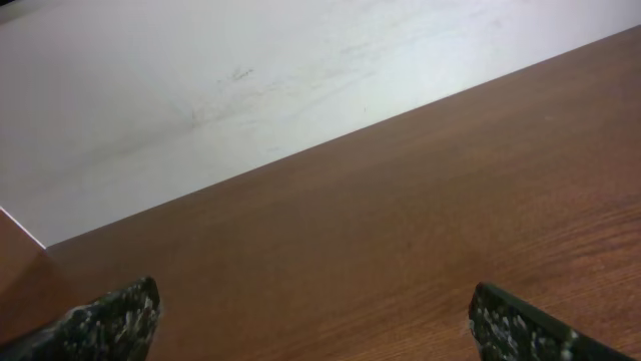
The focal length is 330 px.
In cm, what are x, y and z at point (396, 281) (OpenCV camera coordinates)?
(7.0, 9.4, 30.4)

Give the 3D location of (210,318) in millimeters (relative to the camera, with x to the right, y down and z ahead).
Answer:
(-117, 146, 344)

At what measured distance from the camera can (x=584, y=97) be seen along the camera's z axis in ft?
1.505

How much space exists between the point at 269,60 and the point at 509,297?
54.4 centimetres

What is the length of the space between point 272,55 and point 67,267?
20.04 inches

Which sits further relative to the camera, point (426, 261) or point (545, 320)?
point (426, 261)

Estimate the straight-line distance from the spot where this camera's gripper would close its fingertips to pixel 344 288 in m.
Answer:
0.235

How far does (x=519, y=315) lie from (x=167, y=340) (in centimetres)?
36.0

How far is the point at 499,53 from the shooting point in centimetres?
59.7

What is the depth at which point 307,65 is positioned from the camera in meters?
0.565

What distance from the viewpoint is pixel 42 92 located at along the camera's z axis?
0.531 meters

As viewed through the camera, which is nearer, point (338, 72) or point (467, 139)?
point (467, 139)

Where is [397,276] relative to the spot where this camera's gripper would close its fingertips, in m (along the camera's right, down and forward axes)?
(0.073, 0.057, 0.214)

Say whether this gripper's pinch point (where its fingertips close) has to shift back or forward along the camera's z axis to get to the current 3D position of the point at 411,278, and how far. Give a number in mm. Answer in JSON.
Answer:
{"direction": "forward", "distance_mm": 207}

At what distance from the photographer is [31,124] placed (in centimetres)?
55.2

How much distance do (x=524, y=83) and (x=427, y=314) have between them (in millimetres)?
484

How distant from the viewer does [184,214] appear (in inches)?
22.69

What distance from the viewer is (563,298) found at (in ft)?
0.787

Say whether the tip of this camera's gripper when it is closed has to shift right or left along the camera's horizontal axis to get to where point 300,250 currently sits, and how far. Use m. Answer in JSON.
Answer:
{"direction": "left", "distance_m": 0.023}

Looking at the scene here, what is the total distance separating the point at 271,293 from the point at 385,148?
29.7cm

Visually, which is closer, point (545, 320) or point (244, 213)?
point (545, 320)

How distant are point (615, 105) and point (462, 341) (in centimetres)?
39.6

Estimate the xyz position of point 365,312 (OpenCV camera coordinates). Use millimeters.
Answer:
(39, 116, 287)

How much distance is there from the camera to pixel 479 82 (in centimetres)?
61.8

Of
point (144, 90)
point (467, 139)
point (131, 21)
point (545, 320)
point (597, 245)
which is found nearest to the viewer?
point (545, 320)

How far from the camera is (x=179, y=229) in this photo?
0.536m

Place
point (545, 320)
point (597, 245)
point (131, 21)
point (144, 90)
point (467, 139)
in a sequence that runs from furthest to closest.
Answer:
point (144, 90) > point (131, 21) > point (467, 139) > point (597, 245) > point (545, 320)
